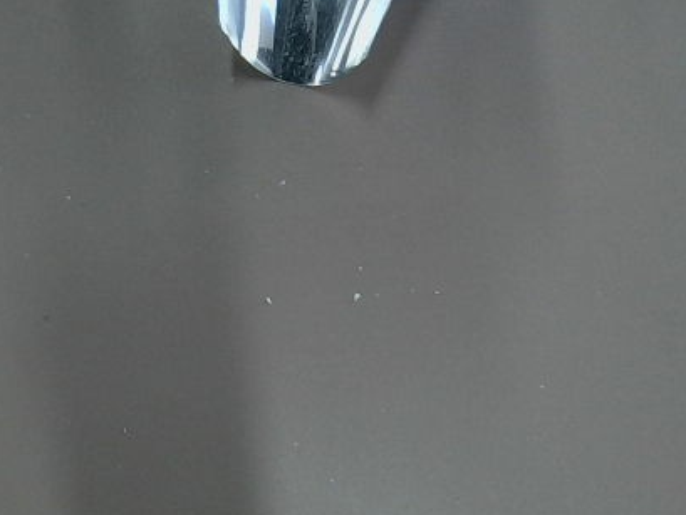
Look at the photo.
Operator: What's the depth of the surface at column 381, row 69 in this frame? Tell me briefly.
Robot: 35.8 cm.
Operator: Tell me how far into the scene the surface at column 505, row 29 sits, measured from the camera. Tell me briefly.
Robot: Around 35.7 cm.
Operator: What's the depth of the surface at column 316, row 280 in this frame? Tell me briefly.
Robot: Around 35.7 cm.
